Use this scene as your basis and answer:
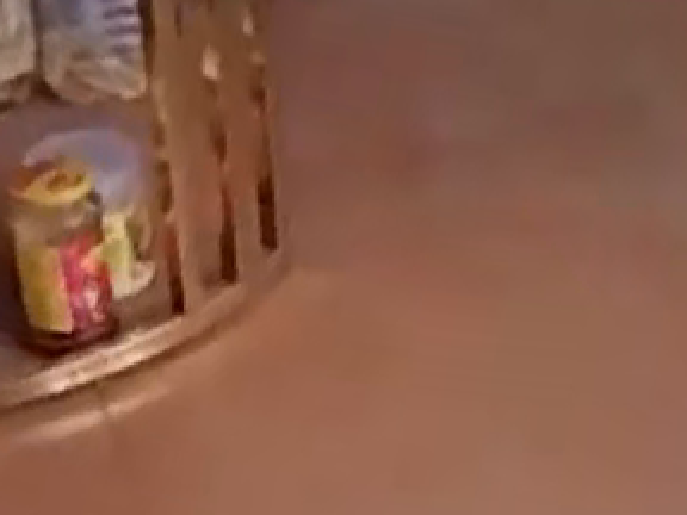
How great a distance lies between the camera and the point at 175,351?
142.6 centimetres

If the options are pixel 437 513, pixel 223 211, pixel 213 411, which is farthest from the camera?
pixel 223 211

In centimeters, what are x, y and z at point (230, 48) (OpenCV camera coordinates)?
(-9.6, -17.7, 152.8)

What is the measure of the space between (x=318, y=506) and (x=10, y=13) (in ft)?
2.145

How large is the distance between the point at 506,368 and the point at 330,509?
0.416 metres

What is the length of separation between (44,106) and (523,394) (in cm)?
55.1

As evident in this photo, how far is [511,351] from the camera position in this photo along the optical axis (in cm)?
162.2

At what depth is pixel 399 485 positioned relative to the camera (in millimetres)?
1251

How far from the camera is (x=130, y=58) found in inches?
67.67

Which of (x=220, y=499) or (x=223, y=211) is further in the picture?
(x=223, y=211)

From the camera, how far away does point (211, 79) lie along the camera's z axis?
1.462 meters

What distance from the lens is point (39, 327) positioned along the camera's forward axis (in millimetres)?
1421

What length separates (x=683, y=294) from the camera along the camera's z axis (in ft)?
4.916

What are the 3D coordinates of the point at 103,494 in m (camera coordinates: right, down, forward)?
(-0.173, 0.172, 1.325)

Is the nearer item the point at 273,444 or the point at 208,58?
the point at 273,444

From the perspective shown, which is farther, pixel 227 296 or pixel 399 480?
pixel 227 296

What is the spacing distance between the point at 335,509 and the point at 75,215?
0.307m

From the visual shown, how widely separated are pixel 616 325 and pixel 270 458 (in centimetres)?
39.3

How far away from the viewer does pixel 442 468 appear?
1.279 meters

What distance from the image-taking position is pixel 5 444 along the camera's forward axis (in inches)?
54.71

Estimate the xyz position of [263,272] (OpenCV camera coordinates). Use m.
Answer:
(-0.069, 0.013, 1.571)

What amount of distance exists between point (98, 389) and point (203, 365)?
0.084 meters

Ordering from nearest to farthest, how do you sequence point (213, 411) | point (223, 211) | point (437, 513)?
point (437, 513) → point (213, 411) → point (223, 211)
